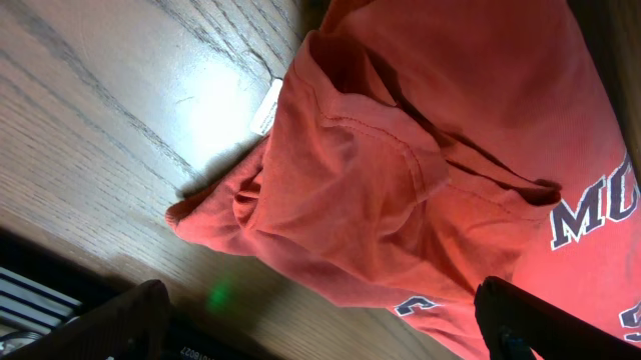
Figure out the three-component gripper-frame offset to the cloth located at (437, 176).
Expressed in the hand's own frame, the displacement to the cloth located at (437, 176) is 57mm right, 3mm up and 75mm forward.
